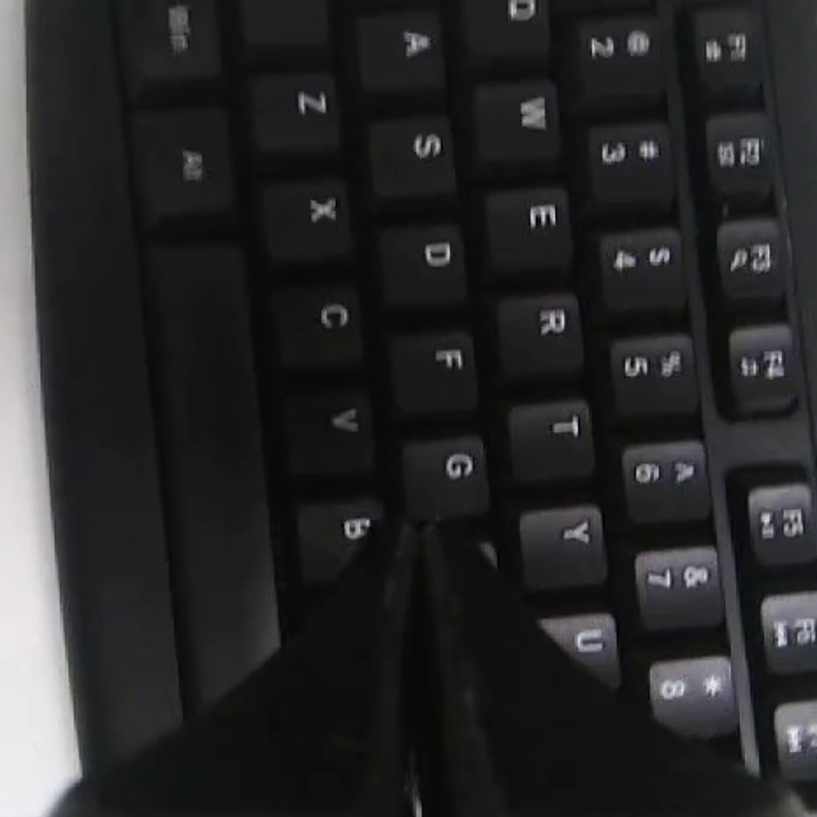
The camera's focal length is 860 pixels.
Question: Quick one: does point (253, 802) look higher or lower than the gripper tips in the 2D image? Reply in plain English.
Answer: In the 2D image, point (253, 802) appears lower than the gripper tips.

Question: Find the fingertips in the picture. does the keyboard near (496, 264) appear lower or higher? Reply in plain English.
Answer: In the picture, the keyboard near (496, 264) appears higher than the fingertips.

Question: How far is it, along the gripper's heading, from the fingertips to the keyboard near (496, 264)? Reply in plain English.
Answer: Approx. 4.6 centimetres.

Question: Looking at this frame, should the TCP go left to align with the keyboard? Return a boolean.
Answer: False

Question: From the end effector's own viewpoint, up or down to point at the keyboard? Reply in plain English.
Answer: I'd say up.

